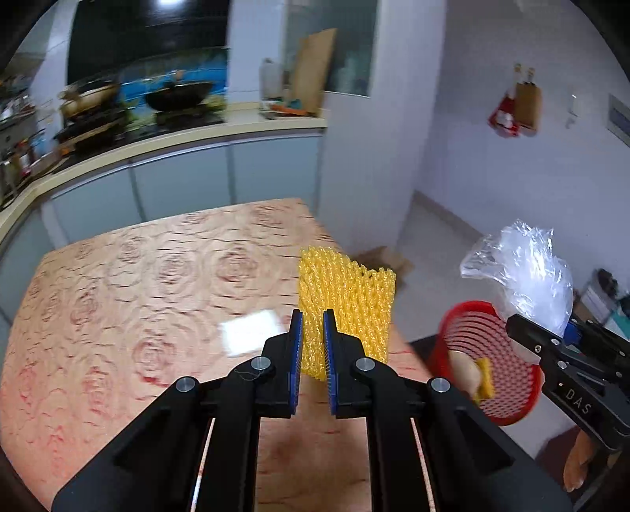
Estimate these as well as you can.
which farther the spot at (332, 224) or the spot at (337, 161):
The spot at (332, 224).
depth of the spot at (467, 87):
1257 mm.
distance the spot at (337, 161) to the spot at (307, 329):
865 mm.
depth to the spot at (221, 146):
727 mm.
